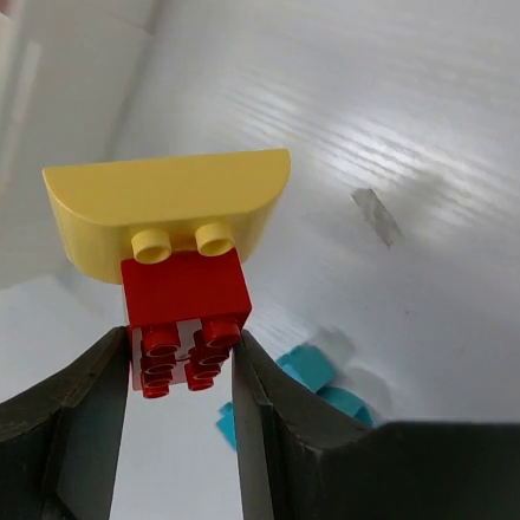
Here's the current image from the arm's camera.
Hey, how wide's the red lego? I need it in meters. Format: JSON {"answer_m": 0.031}
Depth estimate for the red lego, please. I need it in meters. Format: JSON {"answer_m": 0.117}
